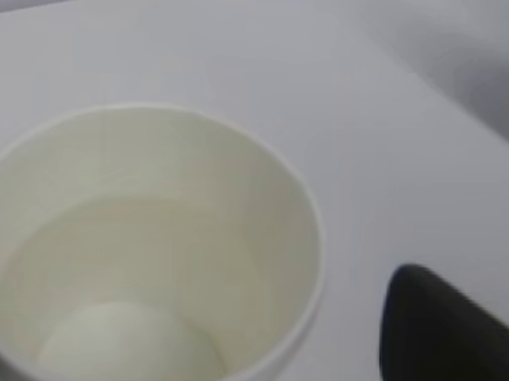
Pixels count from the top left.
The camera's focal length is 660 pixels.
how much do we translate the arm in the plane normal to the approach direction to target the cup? left 1.9 centimetres, down 5.7 centimetres
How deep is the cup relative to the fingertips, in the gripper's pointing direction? 5.8 centimetres
